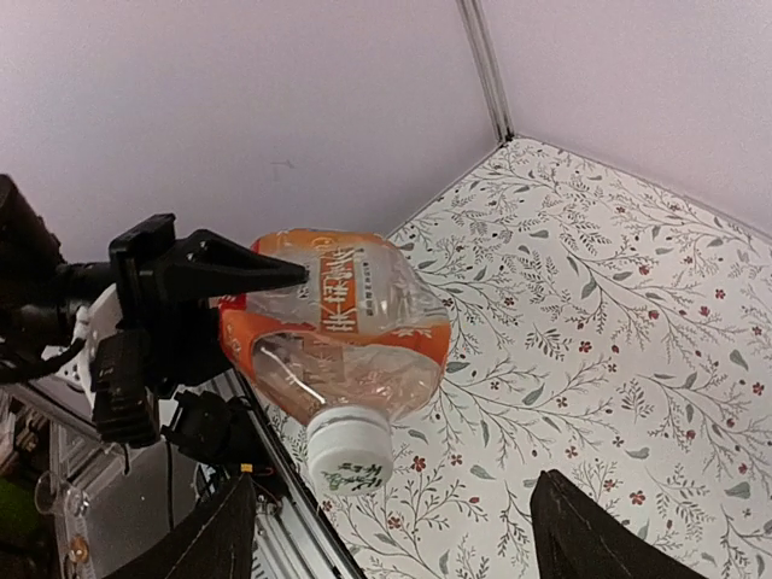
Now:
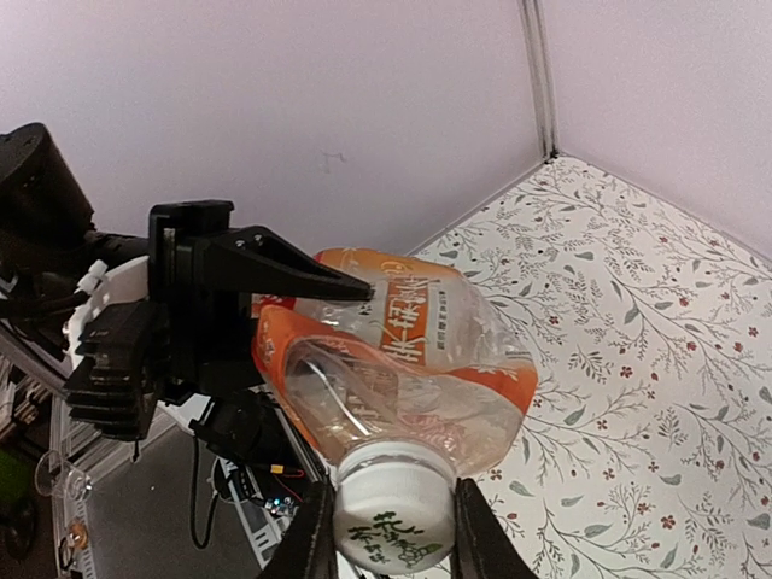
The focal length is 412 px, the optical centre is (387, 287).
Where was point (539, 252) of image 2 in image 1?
[494, 236]
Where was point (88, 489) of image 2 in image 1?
[86, 505]
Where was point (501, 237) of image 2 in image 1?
[456, 224]
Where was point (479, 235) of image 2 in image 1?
[434, 225]
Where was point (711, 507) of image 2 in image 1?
[683, 479]
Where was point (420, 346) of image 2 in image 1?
moved
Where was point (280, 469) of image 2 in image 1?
[249, 468]
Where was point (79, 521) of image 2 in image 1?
[79, 537]
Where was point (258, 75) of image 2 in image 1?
[199, 95]
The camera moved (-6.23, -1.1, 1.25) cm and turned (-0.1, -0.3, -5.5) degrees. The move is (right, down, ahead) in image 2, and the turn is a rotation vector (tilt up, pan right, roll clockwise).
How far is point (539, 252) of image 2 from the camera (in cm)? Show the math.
Match in image 1: (494, 236)
Lens distortion: too large to triangulate
Estimated depth ≈ 62.7 cm
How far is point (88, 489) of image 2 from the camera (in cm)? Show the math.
Match in image 1: (86, 505)
Lens distortion: too large to triangulate
Estimated depth ≈ 56.4 cm
